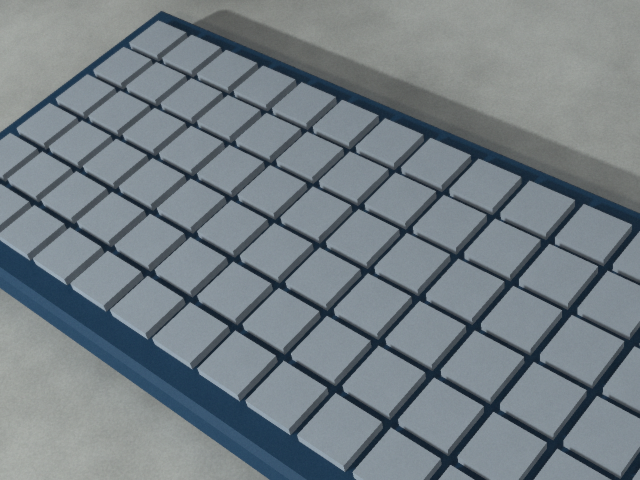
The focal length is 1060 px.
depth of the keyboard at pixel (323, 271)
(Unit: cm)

I'd say 31.5 cm.

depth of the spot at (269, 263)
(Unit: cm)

I'd say 32.1 cm.

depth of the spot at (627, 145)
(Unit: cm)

I'd say 35.5 cm.

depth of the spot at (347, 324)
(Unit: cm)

I'd say 30.4 cm.

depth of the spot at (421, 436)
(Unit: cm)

I'd say 27.4 cm.

